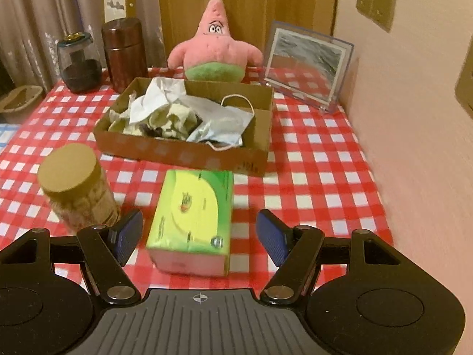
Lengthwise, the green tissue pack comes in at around 14.5 centimeters.
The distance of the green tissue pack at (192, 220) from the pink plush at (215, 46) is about 45.2 centimeters.
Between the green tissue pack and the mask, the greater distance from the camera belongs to the mask.
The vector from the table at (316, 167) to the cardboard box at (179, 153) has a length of 26.1 centimeters.
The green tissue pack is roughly 9.7 centimeters across.
